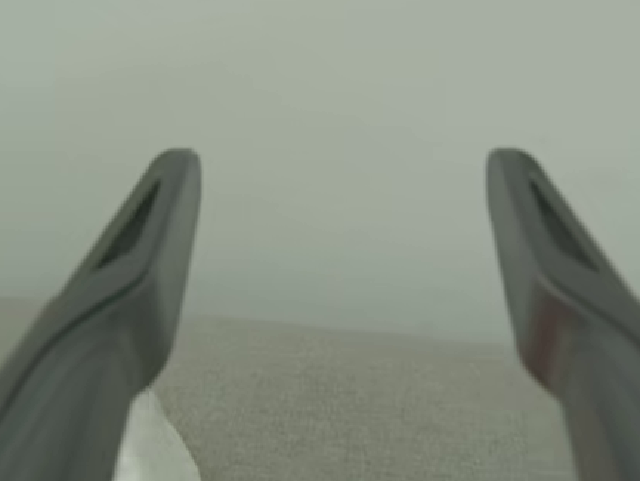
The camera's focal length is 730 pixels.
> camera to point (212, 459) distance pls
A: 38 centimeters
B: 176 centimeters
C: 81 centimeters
A: 38 centimeters
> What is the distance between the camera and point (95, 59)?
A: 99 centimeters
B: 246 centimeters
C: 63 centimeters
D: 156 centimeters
C: 63 centimeters
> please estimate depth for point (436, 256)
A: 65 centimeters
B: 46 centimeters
A: 65 centimeters
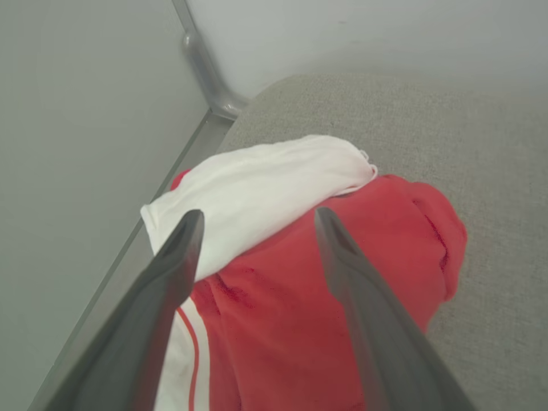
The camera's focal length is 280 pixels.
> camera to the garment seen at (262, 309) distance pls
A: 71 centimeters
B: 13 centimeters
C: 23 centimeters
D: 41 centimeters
B: 13 centimeters
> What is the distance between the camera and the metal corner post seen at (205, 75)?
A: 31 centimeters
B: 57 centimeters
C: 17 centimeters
B: 57 centimeters
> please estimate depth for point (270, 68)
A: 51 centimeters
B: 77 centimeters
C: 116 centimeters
A: 51 centimeters
